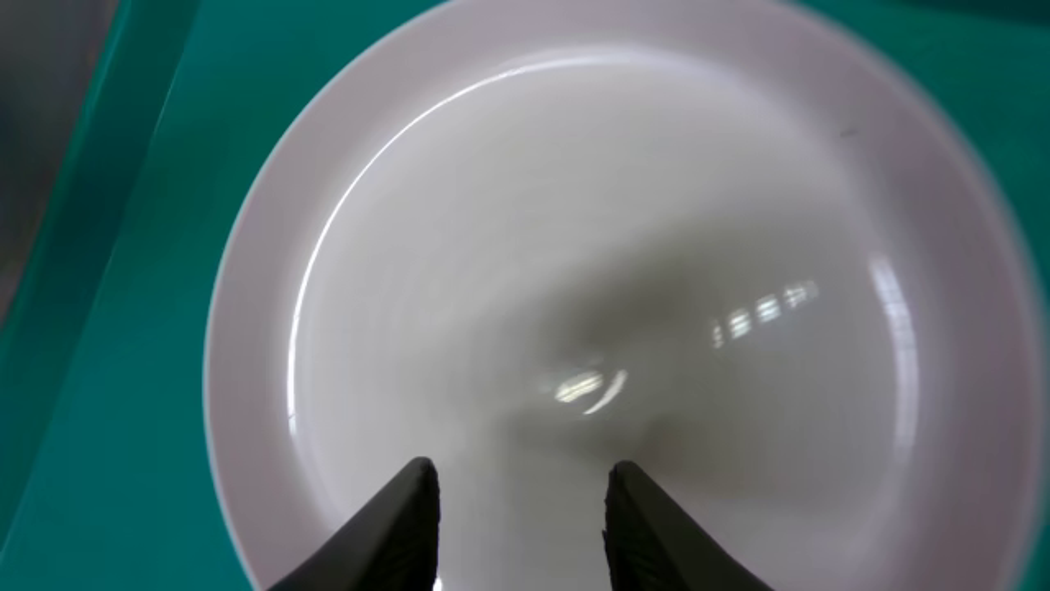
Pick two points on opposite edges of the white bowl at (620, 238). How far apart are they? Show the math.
Actual size ≈ 18.6 cm
Opposite edges: (215, 295), (1031, 295)
Size in the image = 1031 - 215 = 816 px
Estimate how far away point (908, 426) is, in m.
0.117
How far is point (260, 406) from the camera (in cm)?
14.7
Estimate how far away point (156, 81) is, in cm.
18.6
